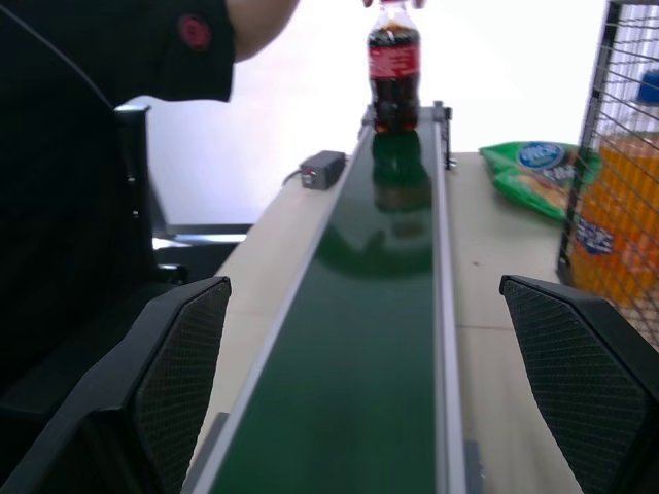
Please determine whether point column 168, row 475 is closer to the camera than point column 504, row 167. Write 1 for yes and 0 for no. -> 1
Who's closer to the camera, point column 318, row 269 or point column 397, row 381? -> point column 397, row 381
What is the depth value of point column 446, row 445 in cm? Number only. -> 15.3
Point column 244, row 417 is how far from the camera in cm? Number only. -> 17.6
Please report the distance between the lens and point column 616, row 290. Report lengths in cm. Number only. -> 28.2
